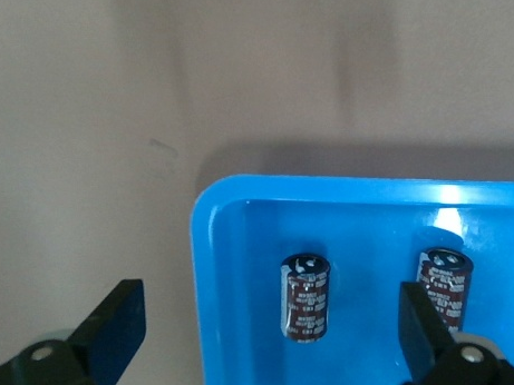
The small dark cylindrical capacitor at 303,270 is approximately 1.1 inches in width.
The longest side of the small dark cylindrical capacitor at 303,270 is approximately 2.0 inches.
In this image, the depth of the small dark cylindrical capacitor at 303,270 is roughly 10.1 inches.
